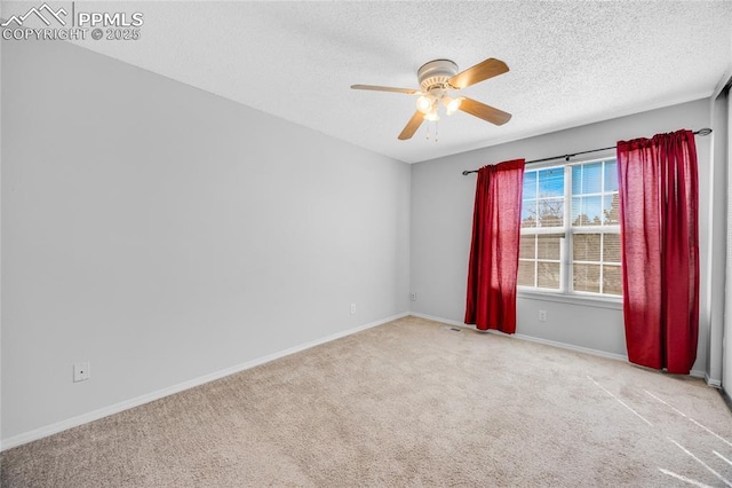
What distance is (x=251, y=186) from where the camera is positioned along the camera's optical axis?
2.87 meters

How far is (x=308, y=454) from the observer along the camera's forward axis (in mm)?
1690

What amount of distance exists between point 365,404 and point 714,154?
3625mm

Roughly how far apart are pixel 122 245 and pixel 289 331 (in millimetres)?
1702

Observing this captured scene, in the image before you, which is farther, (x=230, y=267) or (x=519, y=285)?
(x=519, y=285)

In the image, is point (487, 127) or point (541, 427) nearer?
point (541, 427)

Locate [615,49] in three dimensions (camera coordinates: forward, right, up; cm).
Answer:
(196, 166, 129)

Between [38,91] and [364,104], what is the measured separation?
225 cm

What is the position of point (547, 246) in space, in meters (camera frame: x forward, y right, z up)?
(3.59, 2.20, -0.03)

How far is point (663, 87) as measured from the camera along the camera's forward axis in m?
2.45

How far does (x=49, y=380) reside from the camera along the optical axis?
1.86m

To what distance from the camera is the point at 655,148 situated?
2773 millimetres

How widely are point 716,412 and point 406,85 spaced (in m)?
3.29

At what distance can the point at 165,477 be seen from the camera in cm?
152

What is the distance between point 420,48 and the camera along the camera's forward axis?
76.9 inches

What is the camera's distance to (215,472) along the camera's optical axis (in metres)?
1.55

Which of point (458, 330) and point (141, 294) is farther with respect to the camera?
point (458, 330)

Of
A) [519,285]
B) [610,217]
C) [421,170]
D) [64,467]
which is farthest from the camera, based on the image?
[421,170]

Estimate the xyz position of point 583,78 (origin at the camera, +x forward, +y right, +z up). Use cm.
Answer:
(231, 170, 129)

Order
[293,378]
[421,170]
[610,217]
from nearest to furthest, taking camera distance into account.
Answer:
[293,378] → [610,217] → [421,170]

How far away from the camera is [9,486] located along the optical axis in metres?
1.43

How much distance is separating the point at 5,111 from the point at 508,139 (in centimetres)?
440

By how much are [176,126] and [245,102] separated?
67 centimetres
